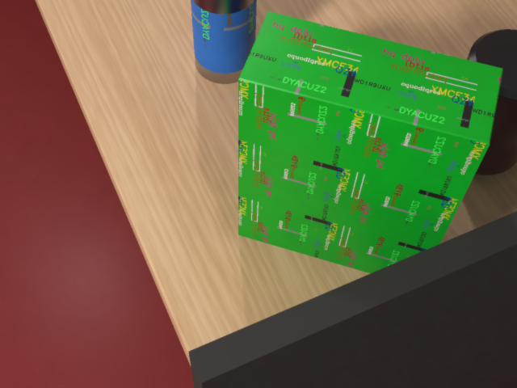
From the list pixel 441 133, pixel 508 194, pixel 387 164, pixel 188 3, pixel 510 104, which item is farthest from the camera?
pixel 188 3

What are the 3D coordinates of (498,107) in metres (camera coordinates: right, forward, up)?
(0.185, 0.563, 0.067)

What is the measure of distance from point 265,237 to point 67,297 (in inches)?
31.60

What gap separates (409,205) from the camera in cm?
49.3

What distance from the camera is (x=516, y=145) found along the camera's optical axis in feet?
1.985

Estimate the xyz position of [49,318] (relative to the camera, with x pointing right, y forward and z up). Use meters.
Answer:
(-0.366, 1.280, -0.217)

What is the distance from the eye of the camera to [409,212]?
0.499 metres

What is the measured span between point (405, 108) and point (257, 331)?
156mm

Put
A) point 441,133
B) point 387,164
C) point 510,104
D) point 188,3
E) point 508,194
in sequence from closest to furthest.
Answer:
point 441,133, point 387,164, point 510,104, point 508,194, point 188,3

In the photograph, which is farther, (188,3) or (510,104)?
(188,3)

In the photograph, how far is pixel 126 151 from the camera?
0.647 m

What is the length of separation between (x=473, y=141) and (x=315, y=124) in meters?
0.095

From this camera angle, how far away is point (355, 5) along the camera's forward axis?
0.750m

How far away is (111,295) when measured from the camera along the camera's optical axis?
51.38 inches

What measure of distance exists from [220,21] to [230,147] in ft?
0.360

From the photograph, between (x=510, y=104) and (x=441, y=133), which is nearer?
(x=441, y=133)

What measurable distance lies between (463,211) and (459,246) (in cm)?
17.3

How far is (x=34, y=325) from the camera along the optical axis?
1.272 metres

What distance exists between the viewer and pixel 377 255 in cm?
56.1

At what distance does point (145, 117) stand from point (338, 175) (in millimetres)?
244

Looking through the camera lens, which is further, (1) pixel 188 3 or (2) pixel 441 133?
(1) pixel 188 3

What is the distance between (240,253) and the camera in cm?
59.6

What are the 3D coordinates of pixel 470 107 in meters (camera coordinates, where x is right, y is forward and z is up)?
(0.125, 0.431, 0.051)
